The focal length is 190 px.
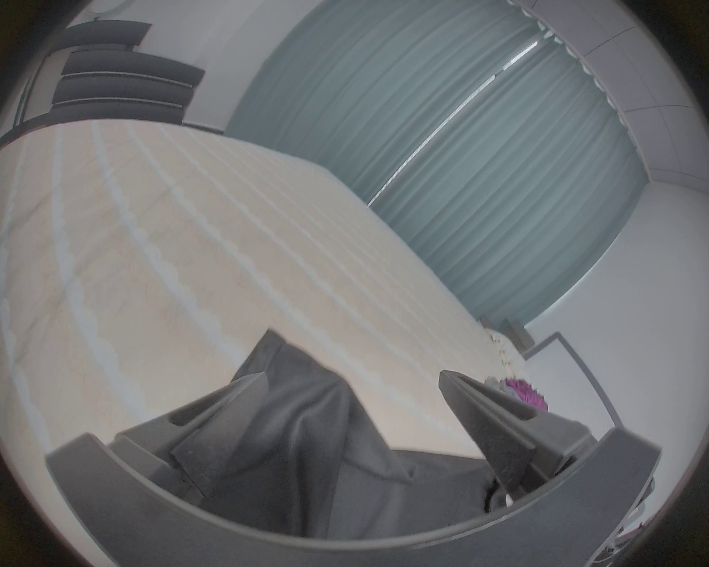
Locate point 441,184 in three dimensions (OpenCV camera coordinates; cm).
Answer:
(60.5, -68.3, 115.6)

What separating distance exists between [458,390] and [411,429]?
0.175m

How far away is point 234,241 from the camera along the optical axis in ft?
0.662

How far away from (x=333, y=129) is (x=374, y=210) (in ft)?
2.285

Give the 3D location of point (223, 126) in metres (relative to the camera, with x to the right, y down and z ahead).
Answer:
(-1.286, -1.547, 1.315)

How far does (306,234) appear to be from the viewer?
333mm

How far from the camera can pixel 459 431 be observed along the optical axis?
0.792ft

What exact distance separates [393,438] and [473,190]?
1.466m

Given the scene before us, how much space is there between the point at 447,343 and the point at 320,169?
1025 mm

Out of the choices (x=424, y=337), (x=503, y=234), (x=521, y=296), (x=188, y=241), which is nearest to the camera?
(x=188, y=241)

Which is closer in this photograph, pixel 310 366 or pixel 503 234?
pixel 310 366

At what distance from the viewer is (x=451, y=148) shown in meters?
1.039

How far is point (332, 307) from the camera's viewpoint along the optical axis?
9.87 inches

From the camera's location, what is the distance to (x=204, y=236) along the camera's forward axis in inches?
6.82

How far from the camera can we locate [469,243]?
1254 mm

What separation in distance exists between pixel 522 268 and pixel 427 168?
1.056 metres

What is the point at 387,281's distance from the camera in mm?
446

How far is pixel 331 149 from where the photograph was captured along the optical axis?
4.084ft

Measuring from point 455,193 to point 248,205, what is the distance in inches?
52.73

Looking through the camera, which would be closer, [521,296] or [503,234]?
[503,234]

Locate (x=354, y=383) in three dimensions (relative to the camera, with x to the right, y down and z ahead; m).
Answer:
(0.001, 0.106, 0.188)

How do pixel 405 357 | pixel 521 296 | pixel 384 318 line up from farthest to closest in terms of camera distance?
pixel 521 296
pixel 384 318
pixel 405 357

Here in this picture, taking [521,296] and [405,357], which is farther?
[521,296]
